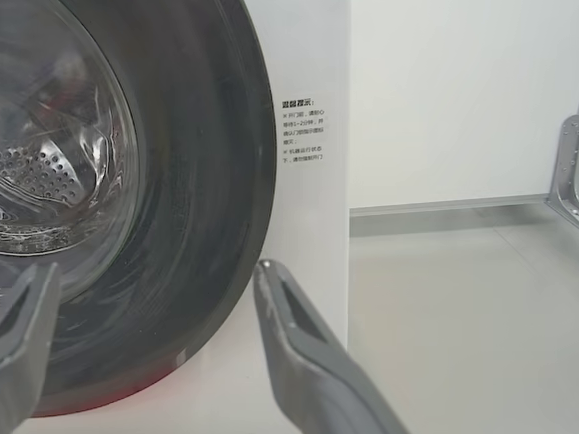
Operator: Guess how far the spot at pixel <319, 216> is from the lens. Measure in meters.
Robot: 0.419 m
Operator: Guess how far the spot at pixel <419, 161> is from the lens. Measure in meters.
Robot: 1.098 m
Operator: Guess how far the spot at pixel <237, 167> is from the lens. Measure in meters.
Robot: 0.363 m
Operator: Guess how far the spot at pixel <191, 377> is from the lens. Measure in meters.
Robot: 0.460 m
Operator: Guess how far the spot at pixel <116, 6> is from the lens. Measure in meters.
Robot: 0.317 m
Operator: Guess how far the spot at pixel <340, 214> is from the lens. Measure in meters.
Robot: 0.422 m
